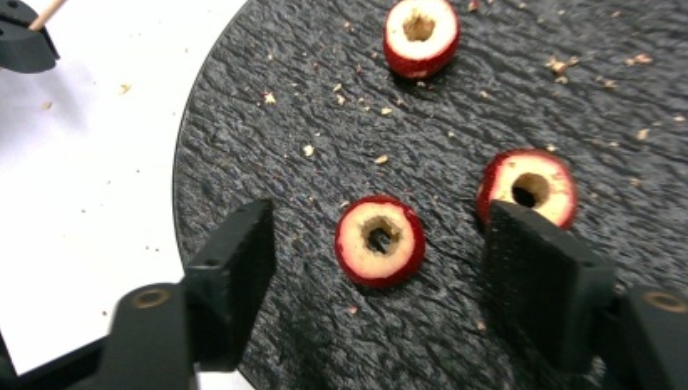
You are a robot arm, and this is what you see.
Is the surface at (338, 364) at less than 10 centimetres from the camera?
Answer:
no
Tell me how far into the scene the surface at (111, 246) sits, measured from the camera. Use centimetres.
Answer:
17.3 centimetres
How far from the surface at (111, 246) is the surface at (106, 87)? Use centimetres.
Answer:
8.8 centimetres
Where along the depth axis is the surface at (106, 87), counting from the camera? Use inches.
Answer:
7.7 inches
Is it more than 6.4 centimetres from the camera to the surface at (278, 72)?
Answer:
yes
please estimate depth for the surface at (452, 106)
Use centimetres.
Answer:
14.2 centimetres
